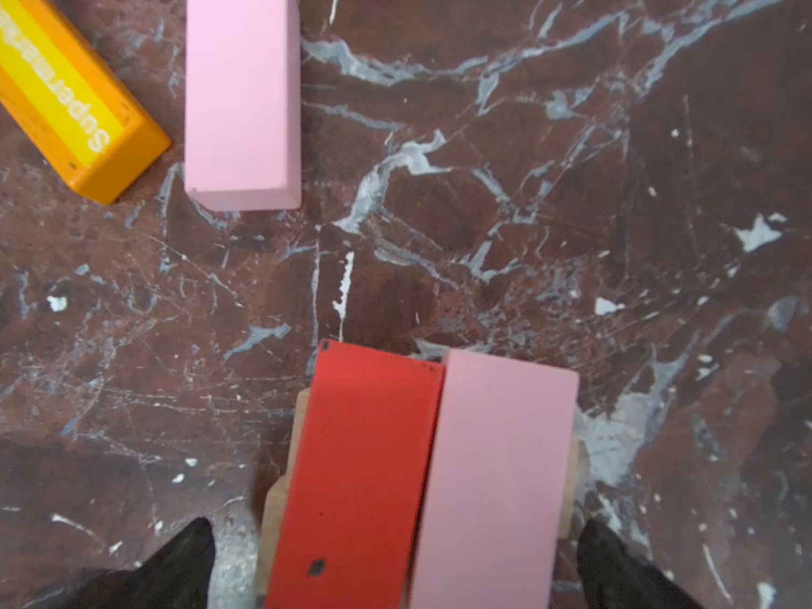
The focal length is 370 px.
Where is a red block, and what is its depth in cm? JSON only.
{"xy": [358, 477], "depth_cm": 8.2}
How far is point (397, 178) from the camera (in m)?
0.115
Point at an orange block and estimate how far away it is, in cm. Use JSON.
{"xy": [54, 95], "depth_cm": 10.5}
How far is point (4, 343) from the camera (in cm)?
11.8
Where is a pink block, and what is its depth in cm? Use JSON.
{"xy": [493, 483], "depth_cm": 8.2}
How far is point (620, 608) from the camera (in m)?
0.079
